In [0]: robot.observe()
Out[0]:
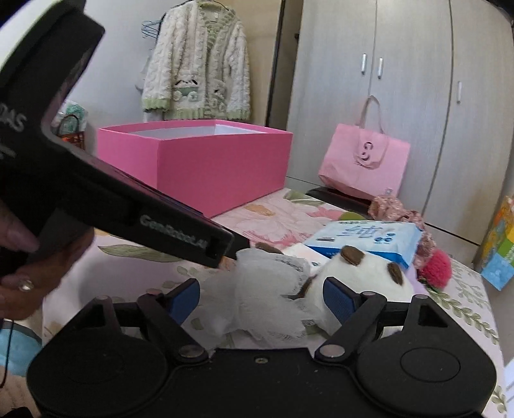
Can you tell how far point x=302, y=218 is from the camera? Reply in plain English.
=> The camera is separated from point x=302, y=218 by 35.9 centimetres.
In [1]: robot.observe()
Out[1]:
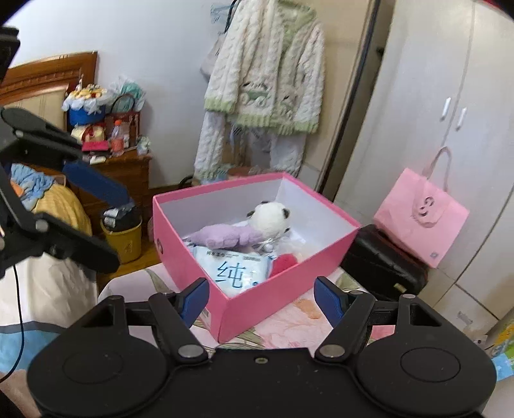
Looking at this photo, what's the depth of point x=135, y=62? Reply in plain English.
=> Measured from the camera, point x=135, y=62 is 94.3 centimetres away.
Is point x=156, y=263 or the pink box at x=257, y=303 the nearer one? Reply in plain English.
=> Point x=156, y=263 and the pink box at x=257, y=303 differ in depth, and the closer of them is the pink box at x=257, y=303.
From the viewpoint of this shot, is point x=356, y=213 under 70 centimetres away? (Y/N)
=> N.
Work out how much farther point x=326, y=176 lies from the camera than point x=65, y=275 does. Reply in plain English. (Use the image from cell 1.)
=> Point x=326, y=176 is more remote from the camera than point x=65, y=275 by 29.3 centimetres.
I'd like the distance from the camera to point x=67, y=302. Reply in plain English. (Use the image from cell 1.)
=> The camera sees point x=67, y=302 at a depth of 51.1 centimetres.
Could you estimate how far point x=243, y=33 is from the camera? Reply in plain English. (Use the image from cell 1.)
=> Point x=243, y=33 lies at roughly 69.3 centimetres from the camera.
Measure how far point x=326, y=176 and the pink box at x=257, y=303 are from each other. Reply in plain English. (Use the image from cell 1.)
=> Between point x=326, y=176 and the pink box at x=257, y=303, the distance is 69.4 centimetres.
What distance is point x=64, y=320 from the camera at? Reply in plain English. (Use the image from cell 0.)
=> The depth of point x=64, y=320 is 13.3 centimetres.
